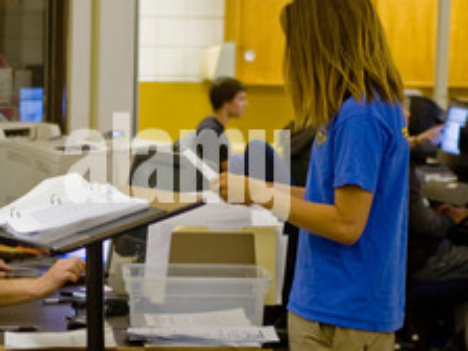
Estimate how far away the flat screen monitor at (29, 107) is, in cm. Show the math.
Edges: (31, 87), (31, 122)
Real span ≈ 18.1 cm
Span in the image = 122 - 87 = 35 px
Focal length ≈ 1140 px
Depth = focal length * real span / span in the image = 1140 * 18.1 / 35 = 589.5 cm
